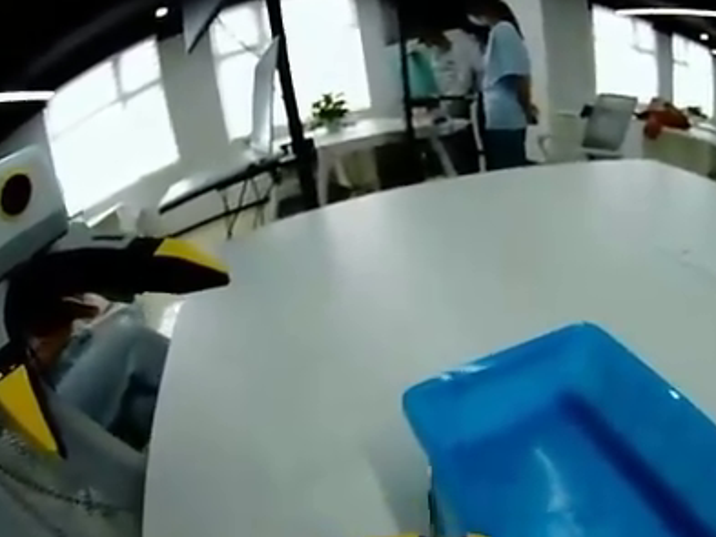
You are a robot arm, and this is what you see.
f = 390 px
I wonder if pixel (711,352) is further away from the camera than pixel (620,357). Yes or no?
yes
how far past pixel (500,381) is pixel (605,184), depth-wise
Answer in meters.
0.435 meters
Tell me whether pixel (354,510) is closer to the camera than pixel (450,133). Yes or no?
yes
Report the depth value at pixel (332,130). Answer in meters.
2.791 meters
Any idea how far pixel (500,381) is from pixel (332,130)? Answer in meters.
2.849 meters
